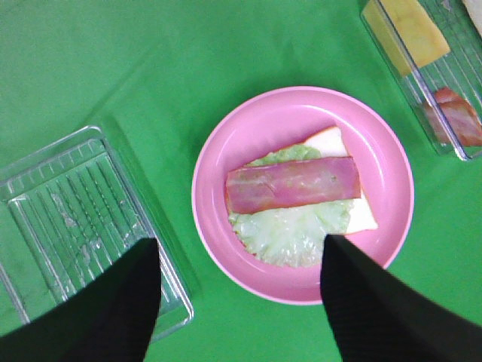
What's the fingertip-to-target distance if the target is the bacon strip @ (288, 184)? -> 23.3 cm.
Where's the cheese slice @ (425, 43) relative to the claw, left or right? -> Right.
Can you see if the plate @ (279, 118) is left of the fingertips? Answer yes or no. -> No.
